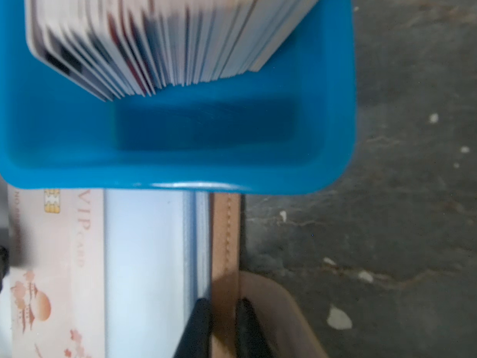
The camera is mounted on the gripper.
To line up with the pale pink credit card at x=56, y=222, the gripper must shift left.
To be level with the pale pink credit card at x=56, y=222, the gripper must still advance 28 millimeters.
